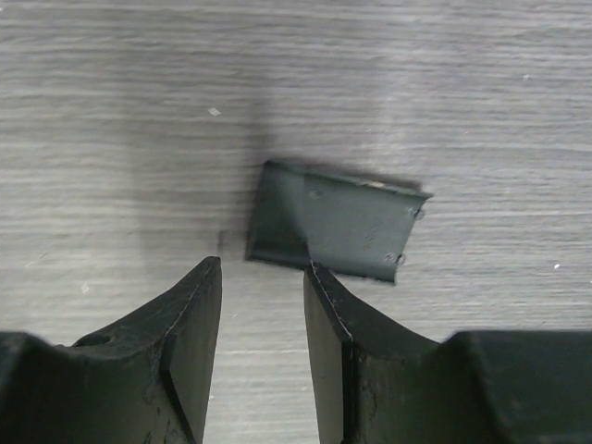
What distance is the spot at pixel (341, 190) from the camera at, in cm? I'd estimate 14.9cm.
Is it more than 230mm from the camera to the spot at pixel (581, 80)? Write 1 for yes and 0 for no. 0
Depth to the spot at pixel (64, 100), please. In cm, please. 12.5cm.
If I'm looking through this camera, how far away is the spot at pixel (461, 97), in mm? Approximately 140mm.
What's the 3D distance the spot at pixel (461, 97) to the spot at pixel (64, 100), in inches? About 5.2in, straight-line.
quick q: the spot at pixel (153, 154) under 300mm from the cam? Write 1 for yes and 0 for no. 1
